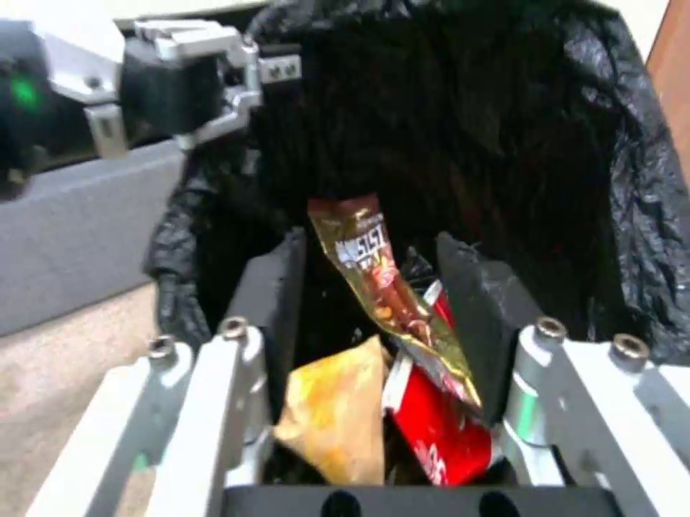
**The red-and-white packet at [438, 426] — depth, in cm? Roughly is fine. Answer in JSON.**
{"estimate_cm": 23}

**Length of the straight line joining the spot at [53, 390] and the red-and-white packet at [438, 426], in cm? Roughly is fine. Answer in JSON.**
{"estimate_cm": 57}

**depth of the spot at [366, 24]
Measure in cm. Roughly is fine. Answer in JSON.**
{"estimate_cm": 22}

**Estimate, in the real 3D scene, the distance from the spot at [343, 76] to the spot at [133, 335]. Measure in cm. Roughly is fine. Answer in JSON.**
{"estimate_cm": 52}

